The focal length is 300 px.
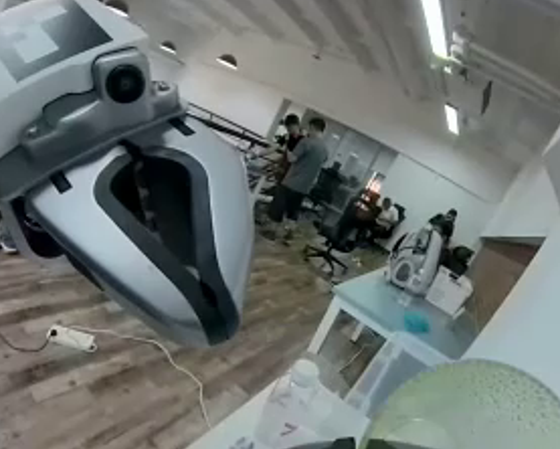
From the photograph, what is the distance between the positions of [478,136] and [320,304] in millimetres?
3690

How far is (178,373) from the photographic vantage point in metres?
1.465

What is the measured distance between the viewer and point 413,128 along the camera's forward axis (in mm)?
4674

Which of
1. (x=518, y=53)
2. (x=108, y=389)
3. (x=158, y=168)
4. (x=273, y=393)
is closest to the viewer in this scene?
(x=158, y=168)

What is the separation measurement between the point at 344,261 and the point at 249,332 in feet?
7.838

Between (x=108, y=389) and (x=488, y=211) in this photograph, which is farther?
(x=488, y=211)

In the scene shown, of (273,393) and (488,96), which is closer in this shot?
(273,393)

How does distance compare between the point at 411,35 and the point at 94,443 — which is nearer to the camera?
the point at 94,443

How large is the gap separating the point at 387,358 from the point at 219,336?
34.3 cm

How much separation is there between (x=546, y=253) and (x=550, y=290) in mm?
244

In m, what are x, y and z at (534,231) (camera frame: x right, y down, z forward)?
(1.209, -0.029, 1.166)

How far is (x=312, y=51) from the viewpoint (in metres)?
5.327

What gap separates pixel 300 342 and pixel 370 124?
4077 mm

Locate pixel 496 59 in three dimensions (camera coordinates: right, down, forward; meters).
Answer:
(1.595, -1.431, 2.007)

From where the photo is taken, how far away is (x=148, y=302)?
108mm

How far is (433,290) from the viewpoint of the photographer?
5.461 feet

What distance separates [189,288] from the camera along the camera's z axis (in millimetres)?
111

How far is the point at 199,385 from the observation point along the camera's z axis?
142.9 cm

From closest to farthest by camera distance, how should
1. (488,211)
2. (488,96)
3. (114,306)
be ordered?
(114,306) → (488,96) → (488,211)

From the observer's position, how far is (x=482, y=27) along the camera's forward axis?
2.291 m

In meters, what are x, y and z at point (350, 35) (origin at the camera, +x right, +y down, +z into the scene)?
(0.942, -2.999, 4.564)

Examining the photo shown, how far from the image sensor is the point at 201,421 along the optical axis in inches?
48.30

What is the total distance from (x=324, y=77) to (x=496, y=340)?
544.6cm
